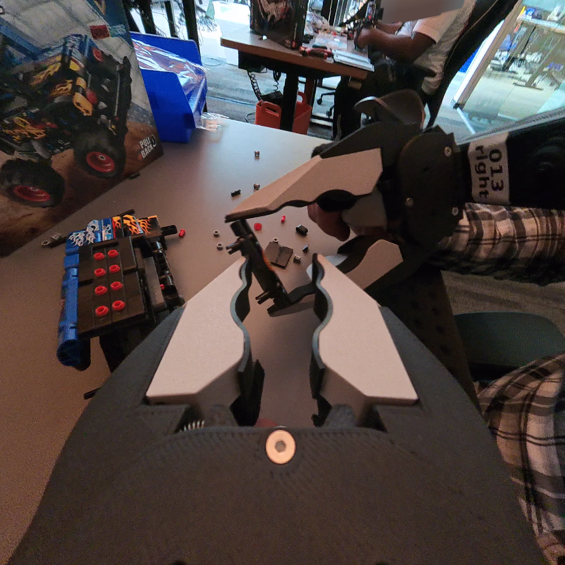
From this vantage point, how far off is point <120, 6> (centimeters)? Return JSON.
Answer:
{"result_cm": 26.4}
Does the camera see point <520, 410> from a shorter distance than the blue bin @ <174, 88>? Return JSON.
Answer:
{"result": true}
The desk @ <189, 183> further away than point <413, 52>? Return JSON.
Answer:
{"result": false}
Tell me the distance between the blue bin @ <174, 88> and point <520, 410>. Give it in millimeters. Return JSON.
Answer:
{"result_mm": 578}
